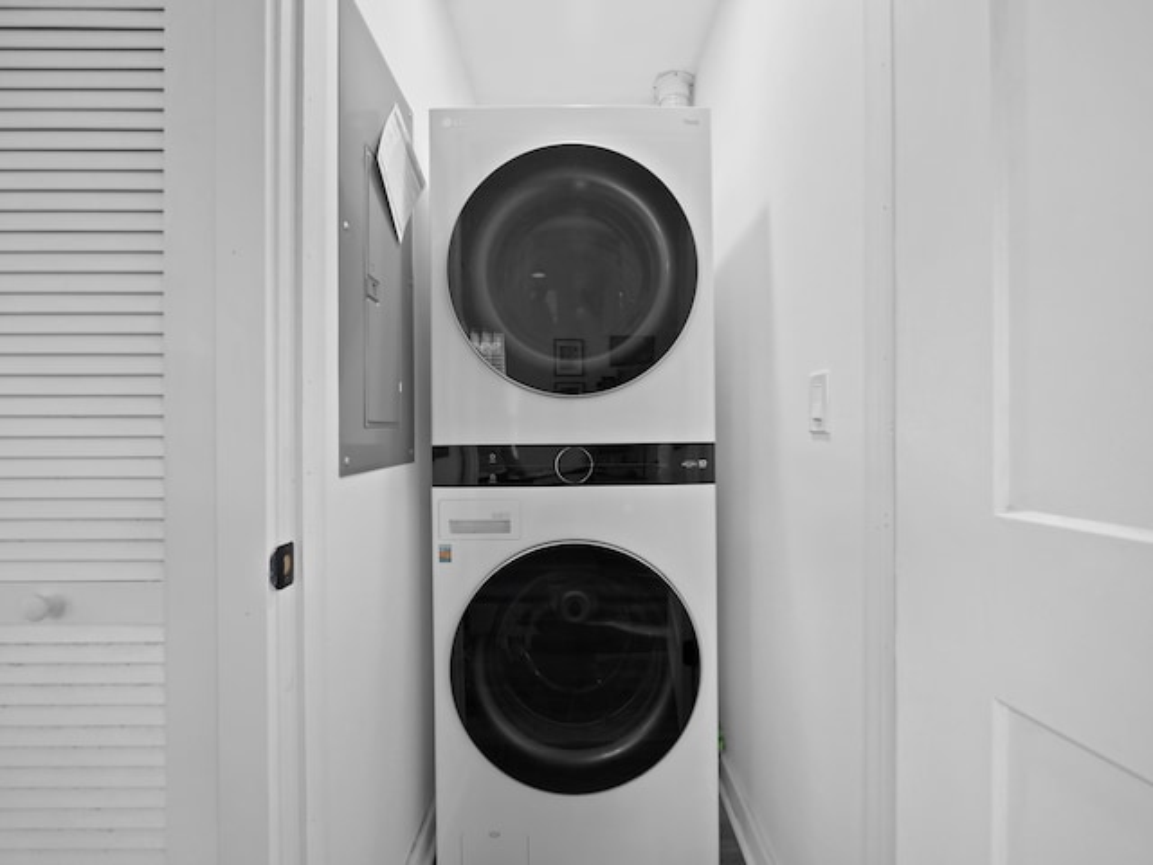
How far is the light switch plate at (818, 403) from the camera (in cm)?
107.2
